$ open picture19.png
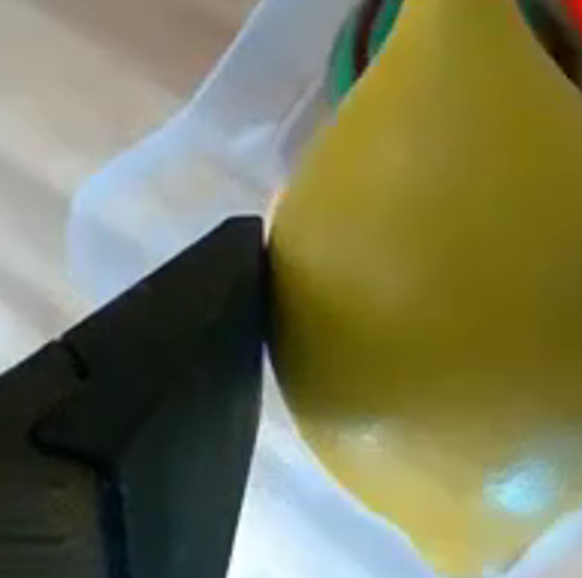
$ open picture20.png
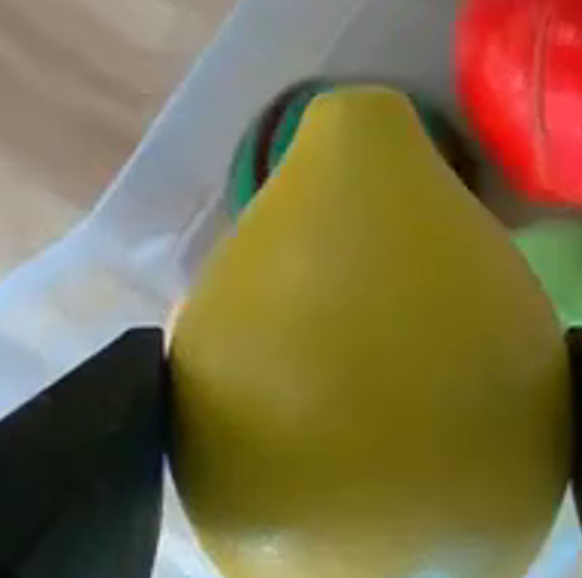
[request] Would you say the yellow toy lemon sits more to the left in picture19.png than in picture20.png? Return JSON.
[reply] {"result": "no"}
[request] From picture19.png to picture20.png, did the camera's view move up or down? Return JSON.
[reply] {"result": "up"}
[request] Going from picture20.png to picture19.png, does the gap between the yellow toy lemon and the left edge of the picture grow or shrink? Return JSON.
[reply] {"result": "grow"}
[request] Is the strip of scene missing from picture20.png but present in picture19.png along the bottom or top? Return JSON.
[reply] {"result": "bottom"}
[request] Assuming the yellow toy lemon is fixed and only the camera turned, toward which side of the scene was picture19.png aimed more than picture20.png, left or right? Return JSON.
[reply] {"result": "left"}
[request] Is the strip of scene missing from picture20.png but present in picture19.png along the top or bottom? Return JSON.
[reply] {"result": "bottom"}
